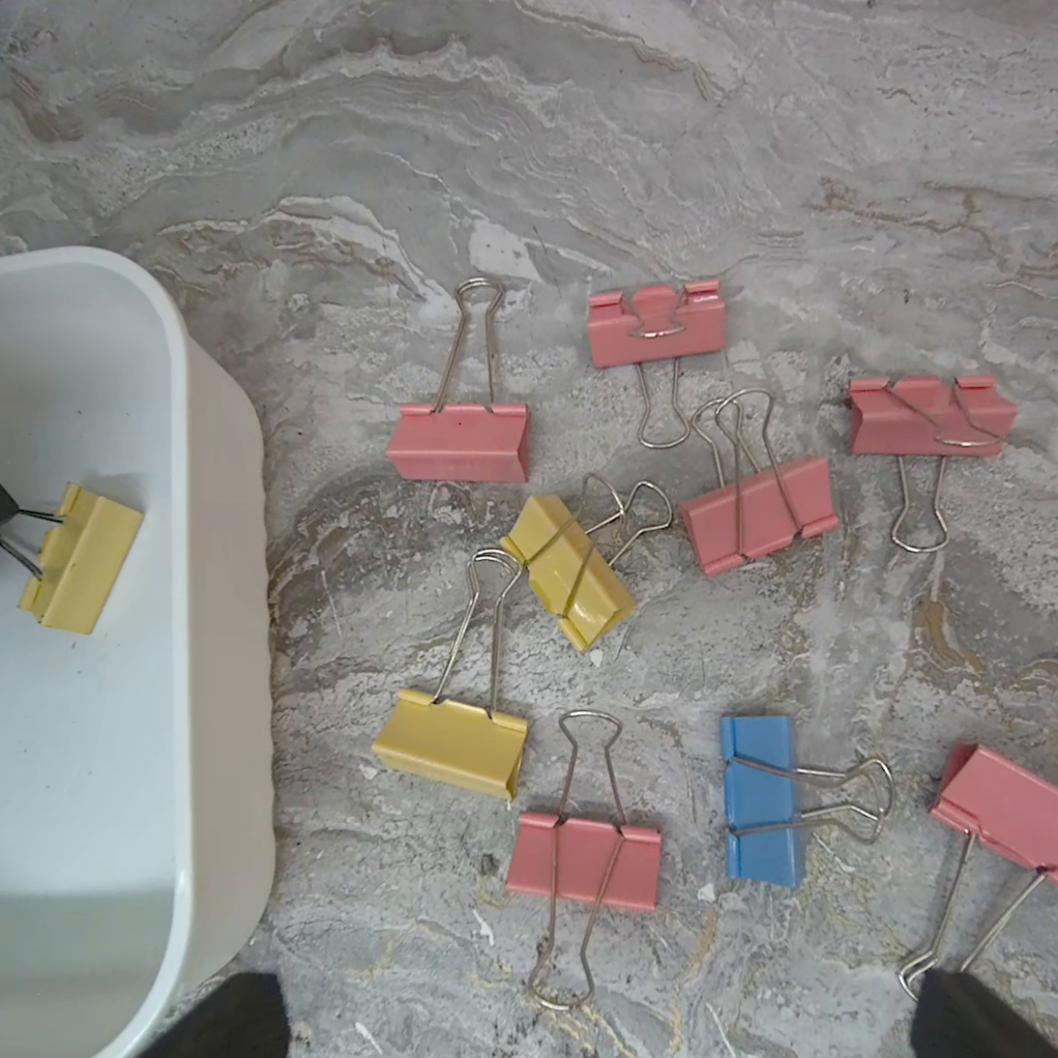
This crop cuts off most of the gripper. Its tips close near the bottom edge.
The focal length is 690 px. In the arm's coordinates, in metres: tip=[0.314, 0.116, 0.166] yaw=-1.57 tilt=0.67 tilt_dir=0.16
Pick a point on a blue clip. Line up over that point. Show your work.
Blue clip: pixel (765, 856)
Going straight down, the gripper lands at: (661, 860)
Gap right in the image ≈ 0.035 m
Gap up in the image ≈ 0.003 m
Image right, in the arm's axes = (cos(yaw), sin(yaw)) = (cos(-1.57), sin(-1.57)) = (0.001, -1.000)
Image up, in the arm's axes = (-sin(yaw), cos(yaw)) = (1.000, 0.001)
Move = gap right × image right + gap up × image up = 0.035 × (0.001, -1.000) + 0.003 × (1.000, 0.001) = (0.003, -0.035) m
New position = tip + move = (0.314, 0.116) + (0.003, -0.035) = (0.317, 0.081) m
Distance to move = √(0.003² + (-0.035)²) = 0.035 m
Lined up already (within 0.02 m)? 0.035 ≥ 0.02, so no
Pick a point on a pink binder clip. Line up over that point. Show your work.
Pink binder clip: pixel (454, 442)
Going straight down, the gripper lands at: (661, 860)
Gap right in the image ≈ -0.076 m
Gap up in the image ≈ 0.140 m
Image right, in the arm's axes = (cos(yaw), sin(yaw)) = (cos(-1.57), sin(-1.57)) = (0.001, -1.000)
Image up, in the arm's axes = (-sin(yaw), cos(yaw)) = (1.000, 0.001)
Move = gap right × image right + gap up × image up = -0.076 × (0.001, -1.000) + 0.140 × (1.000, 0.001) = (0.140, 0.076) m
New position = tip + move = (0.314, 0.116) + (0.140, 0.076) = (0.454, 0.192) m
Distance to move = √(0.140² + 0.076²) = 0.159 m
Lined up already (within 0.02 m)? 0.159 ≥ 0.02, so no
